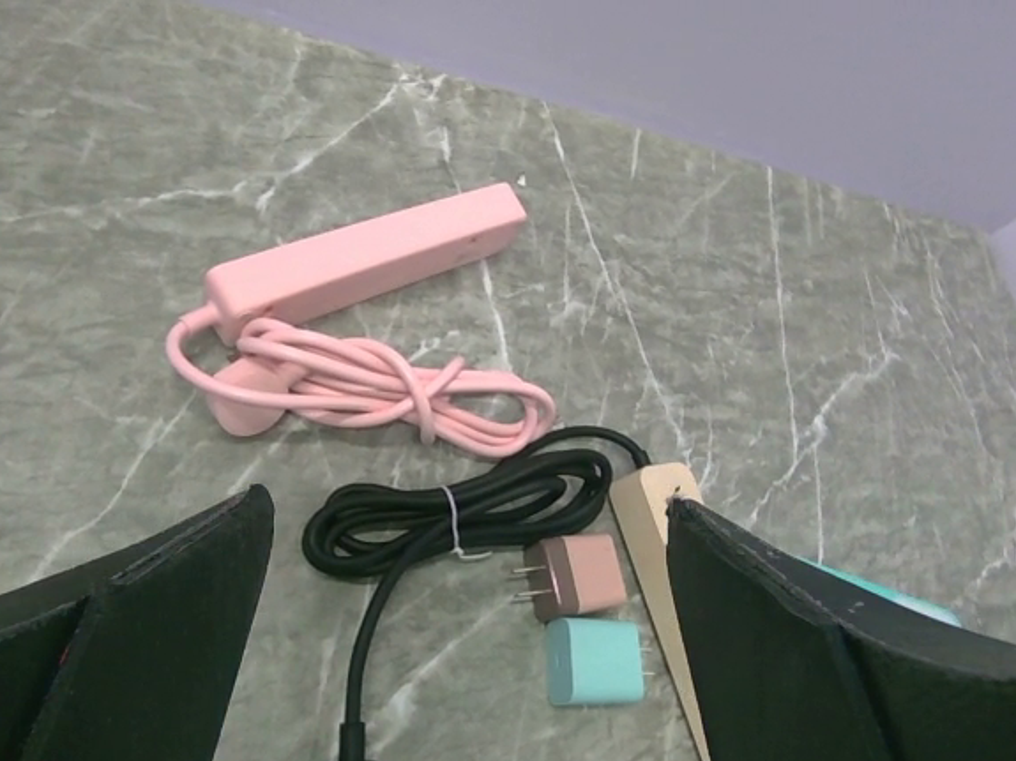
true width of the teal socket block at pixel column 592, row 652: 1.9 inches
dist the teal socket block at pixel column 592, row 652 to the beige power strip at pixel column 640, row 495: 3.8 inches
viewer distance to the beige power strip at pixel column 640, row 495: 15.6 inches
